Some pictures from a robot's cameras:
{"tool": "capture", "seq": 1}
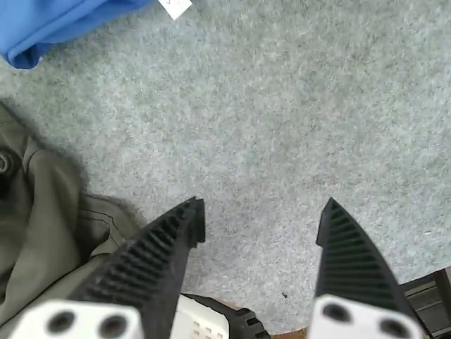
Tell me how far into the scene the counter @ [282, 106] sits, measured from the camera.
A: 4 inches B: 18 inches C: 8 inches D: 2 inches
C
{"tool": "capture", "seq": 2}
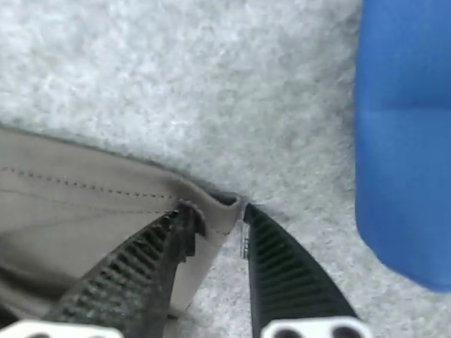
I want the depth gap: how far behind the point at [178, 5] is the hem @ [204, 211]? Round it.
1 inch
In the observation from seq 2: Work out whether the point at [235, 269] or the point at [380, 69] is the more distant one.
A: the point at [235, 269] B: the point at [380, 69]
A
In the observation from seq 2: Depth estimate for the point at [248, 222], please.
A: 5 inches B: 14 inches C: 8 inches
A
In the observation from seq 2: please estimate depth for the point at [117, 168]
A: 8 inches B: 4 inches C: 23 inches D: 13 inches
B
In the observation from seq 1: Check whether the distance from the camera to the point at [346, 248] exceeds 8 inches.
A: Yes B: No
B
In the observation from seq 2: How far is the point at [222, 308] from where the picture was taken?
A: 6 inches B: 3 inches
A
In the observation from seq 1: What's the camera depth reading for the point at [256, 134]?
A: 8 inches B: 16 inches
A
